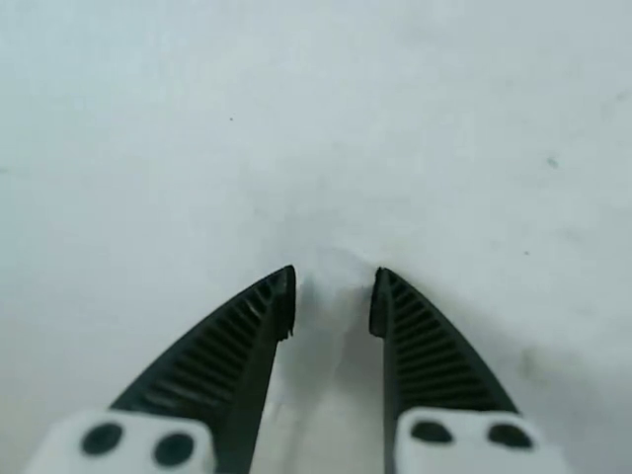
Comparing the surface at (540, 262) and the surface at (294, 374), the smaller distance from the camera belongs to the surface at (540, 262).
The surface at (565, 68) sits 9 cm from the camera.
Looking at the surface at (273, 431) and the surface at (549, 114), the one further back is the surface at (273, 431).
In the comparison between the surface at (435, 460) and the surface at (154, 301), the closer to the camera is the surface at (435, 460).
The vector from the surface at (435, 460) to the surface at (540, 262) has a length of 5 cm.
